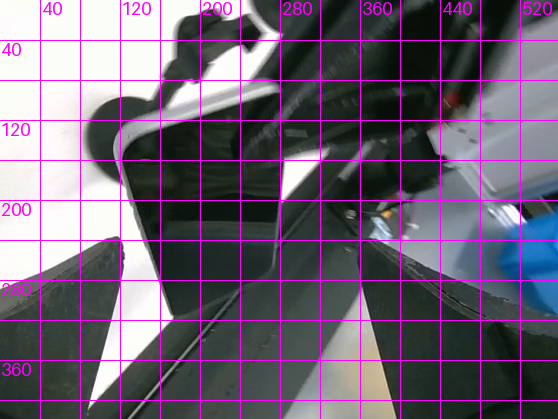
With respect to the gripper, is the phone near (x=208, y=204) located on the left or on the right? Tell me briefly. Confirmed: left.
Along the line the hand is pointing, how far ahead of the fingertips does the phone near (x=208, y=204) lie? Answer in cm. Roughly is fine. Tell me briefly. Looks like 3 cm.
